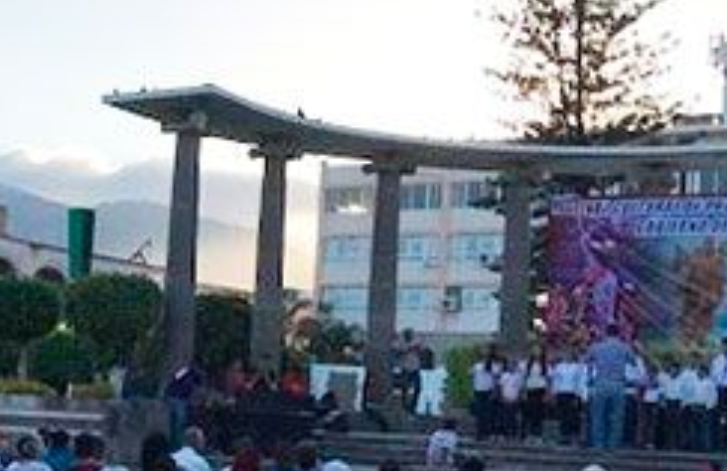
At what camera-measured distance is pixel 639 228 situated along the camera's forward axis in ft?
77.7

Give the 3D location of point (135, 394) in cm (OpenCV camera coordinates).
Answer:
(-367, 257, 2434)

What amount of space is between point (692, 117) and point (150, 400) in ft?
72.3

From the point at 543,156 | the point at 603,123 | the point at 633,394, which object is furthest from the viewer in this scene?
the point at 603,123

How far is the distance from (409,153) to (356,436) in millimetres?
5346

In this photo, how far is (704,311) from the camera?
75.6 feet

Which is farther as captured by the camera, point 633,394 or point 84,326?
point 84,326

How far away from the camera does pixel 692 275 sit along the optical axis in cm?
2319

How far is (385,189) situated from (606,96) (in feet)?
47.3

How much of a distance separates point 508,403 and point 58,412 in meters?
8.14

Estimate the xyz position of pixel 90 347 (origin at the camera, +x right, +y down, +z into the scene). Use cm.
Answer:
(-539, 220, 2981)

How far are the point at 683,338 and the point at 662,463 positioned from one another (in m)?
3.81

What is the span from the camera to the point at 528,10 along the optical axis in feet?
129

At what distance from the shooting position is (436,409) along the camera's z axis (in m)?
26.6

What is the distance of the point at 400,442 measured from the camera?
22290 mm

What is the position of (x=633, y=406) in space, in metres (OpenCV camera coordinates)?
(3.66, 2.36, 21.31)

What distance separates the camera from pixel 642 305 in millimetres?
23642

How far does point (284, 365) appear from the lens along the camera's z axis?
82.8 ft

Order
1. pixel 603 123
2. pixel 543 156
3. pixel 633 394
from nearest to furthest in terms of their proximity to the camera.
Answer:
pixel 633 394
pixel 543 156
pixel 603 123

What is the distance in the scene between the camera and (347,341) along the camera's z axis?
1978 inches

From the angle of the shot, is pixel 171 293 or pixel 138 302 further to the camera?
pixel 138 302

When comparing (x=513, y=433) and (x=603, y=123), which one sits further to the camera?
(x=603, y=123)

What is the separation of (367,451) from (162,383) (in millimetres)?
3700
